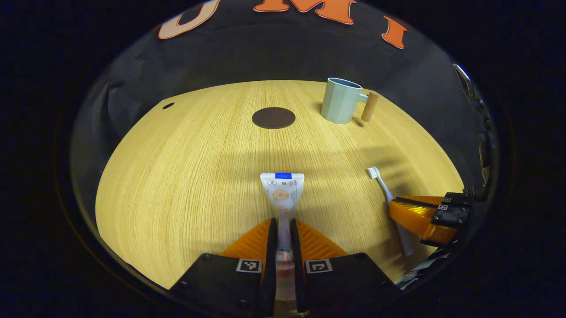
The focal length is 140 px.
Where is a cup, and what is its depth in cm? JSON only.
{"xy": [341, 100], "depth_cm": 22.1}
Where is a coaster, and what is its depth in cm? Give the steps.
Pixel: (273, 118)
Edge pixels: (251, 118), (295, 118)
Size in the image = 295 - 251 = 44 px
Real size ≈ 9.0 cm
Distance = focal length * real size / size in the image = 140 * 9.0 / 44 = 28.6 cm
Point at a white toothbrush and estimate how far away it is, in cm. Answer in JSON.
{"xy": [384, 187], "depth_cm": 16.6}
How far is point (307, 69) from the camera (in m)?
0.47
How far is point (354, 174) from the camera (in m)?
0.19
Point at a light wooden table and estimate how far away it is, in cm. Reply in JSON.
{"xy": [185, 168], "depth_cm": 18.7}
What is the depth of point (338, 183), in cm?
17.6
